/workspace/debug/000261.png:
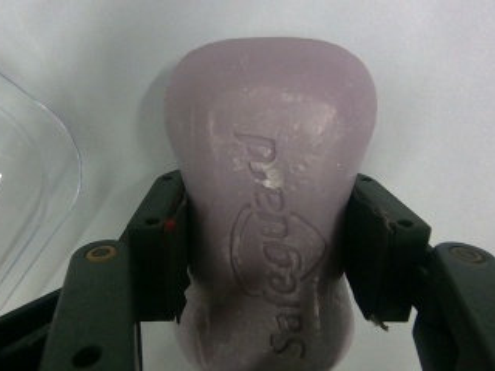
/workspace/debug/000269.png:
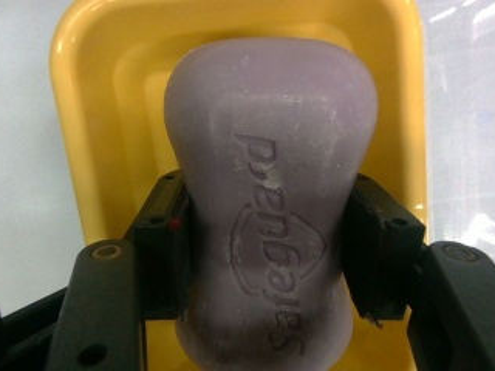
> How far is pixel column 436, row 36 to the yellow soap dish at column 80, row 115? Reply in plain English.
Best guess: 4.7 in.
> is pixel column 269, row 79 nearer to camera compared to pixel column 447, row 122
Yes
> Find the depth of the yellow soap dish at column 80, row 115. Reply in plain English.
About 3.1 in.
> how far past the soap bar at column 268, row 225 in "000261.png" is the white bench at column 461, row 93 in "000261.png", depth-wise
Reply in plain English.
Estimated 1.3 in.
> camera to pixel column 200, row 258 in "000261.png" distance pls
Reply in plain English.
Pixel column 200, row 258 in "000261.png" sits about 3.2 in away.
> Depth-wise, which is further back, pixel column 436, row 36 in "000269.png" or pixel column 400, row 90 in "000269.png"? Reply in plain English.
Pixel column 436, row 36 in "000269.png", by depth.
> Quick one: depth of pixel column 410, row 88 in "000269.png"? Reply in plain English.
Roughly 3.4 in from the viewpoint.
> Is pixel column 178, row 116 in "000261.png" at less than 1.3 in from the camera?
No
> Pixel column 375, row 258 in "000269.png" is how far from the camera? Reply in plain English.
Pixel column 375, row 258 in "000269.png" sits about 2.9 in away.
